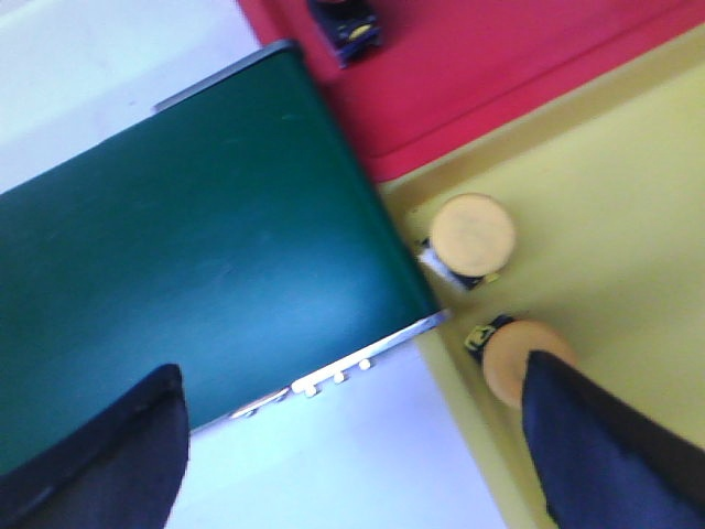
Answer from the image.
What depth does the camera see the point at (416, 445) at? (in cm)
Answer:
That's 30.7 cm.
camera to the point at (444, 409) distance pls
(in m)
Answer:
Maybe 0.308 m.
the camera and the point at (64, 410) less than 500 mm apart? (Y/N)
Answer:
Y.
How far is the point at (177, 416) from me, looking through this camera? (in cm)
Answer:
It's 10.6 cm away.
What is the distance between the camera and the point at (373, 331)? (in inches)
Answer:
I'd say 9.7 in.
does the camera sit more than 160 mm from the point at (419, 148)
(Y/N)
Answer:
Y.
